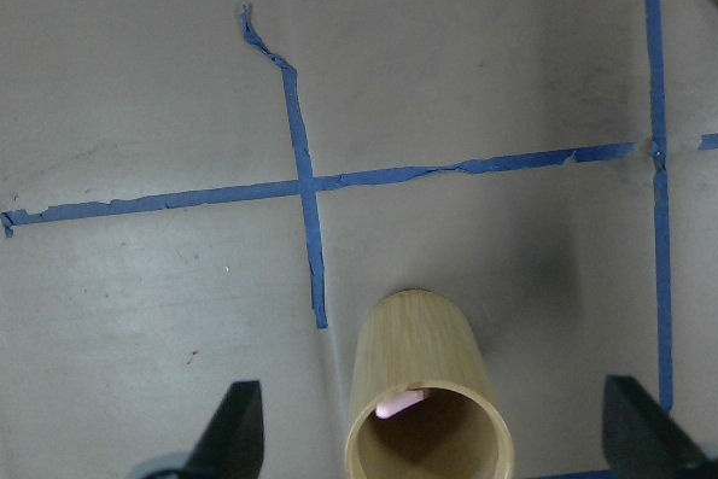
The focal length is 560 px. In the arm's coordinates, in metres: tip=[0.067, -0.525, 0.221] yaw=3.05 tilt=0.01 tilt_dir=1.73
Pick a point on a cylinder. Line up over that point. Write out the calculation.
Cylinder: at (425, 408)
Going straight down, the gripper lands at: (407, 242)
Error right in the image ≈ 0.011 m
Error up in the image ≈ -0.105 m
Image right, in the arm's axes = (cos(yaw), sin(yaw)) = (cos(3.05), sin(3.05)) = (-0.996, 0.091)
Image up, in the arm's axes = (-sin(yaw), cos(yaw)) = (-0.091, -0.996)
Move = error right * image right + error up * image up = 0.011 * (-0.996, 0.091) + (-0.105) * (-0.091, -0.996) = (-0.001, 0.106) m
Target = tip + move = (0.067, -0.525) + (-0.001, 0.106) = (0.066, -0.419) m
Distance to move = sqrt((-0.001)^2 + 0.106^2) = 0.106 m
Lined up before moving (within 0.02 m)? 0.106 >= 0.02, so no
